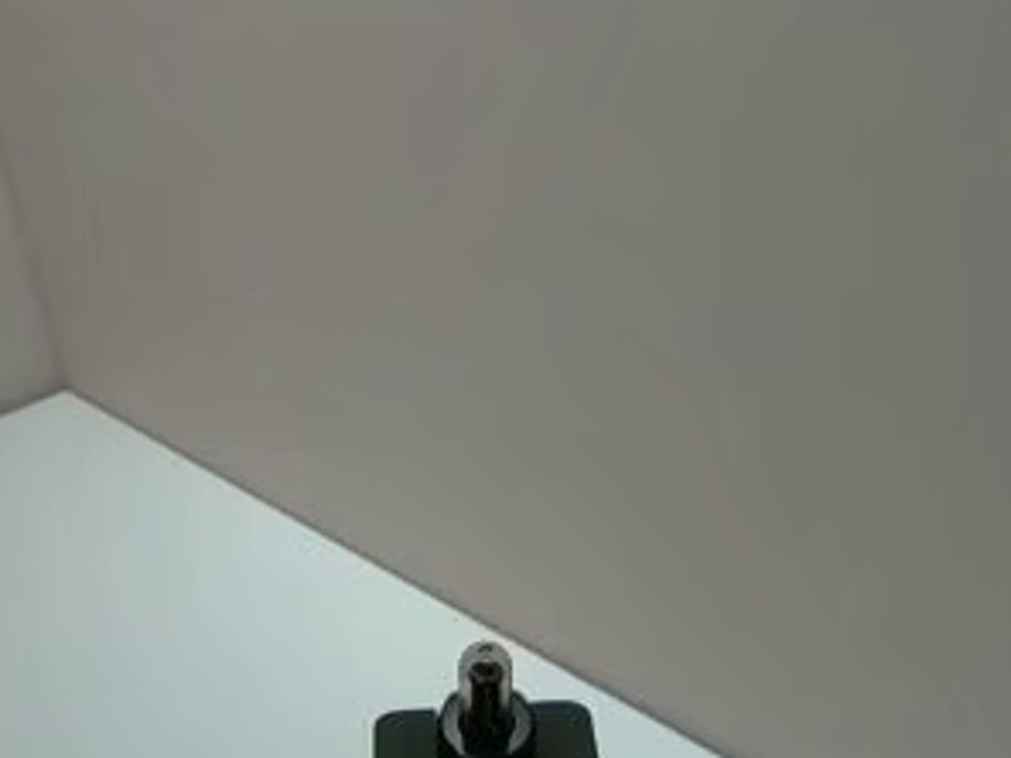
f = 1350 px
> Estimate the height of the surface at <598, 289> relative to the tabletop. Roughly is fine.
19 cm
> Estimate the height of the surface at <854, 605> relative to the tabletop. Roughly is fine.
9 cm
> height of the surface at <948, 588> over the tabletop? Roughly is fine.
12 cm
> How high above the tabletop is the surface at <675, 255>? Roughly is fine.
21 cm
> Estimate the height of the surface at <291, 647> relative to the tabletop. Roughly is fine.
0 cm
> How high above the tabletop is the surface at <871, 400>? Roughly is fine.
18 cm
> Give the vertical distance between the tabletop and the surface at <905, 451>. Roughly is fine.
16 cm
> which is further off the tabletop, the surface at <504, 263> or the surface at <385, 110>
The surface at <385, 110>
